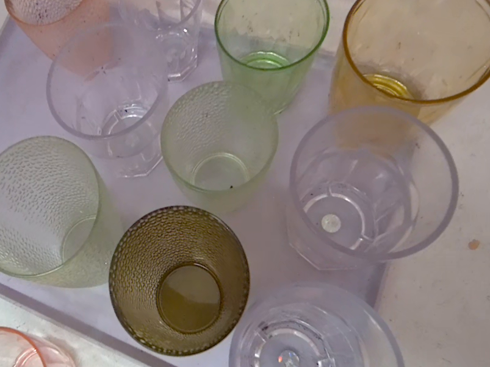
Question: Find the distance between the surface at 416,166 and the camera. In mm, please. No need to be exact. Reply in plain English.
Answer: Around 277 mm.

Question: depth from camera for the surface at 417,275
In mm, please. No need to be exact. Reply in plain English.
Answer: Roughly 327 mm from the viewpoint.

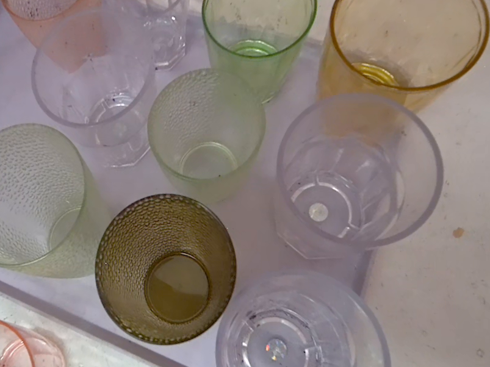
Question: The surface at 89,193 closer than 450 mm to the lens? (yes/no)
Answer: yes

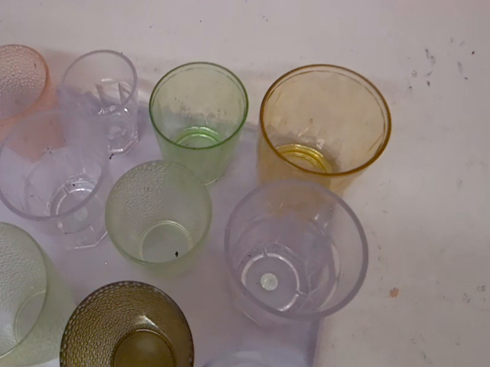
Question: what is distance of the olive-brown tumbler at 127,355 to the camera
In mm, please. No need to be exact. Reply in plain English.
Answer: Depth: 297 mm.

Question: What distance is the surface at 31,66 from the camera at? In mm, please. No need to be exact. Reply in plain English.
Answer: 321 mm.

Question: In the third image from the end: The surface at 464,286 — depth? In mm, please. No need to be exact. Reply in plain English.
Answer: 326 mm or so.

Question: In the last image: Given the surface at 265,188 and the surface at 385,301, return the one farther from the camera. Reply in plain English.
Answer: The more distant is the surface at 385,301.

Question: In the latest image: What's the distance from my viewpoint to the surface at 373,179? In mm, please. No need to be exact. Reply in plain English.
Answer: It's 396 mm away.

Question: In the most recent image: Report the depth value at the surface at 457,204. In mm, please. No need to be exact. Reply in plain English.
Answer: I'd say 394 mm.

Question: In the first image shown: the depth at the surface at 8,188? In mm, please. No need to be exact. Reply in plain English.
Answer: I'd estimate 216 mm.

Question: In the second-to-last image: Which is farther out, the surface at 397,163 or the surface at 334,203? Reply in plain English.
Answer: Looks like the surface at 334,203.

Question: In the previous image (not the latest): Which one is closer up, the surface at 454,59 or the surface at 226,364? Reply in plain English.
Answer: Looks like the surface at 226,364.

